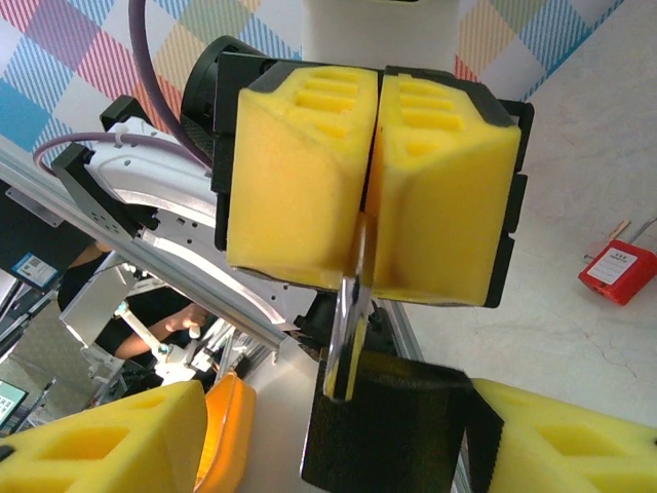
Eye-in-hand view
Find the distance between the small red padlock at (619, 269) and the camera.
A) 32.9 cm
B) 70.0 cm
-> A)
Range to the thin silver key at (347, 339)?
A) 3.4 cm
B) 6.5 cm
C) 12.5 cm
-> B)
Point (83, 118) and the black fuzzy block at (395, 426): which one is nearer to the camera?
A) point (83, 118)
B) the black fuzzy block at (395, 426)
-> B)
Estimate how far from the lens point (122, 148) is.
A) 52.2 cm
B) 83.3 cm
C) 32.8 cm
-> C)
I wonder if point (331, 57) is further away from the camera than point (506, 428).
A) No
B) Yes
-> B)
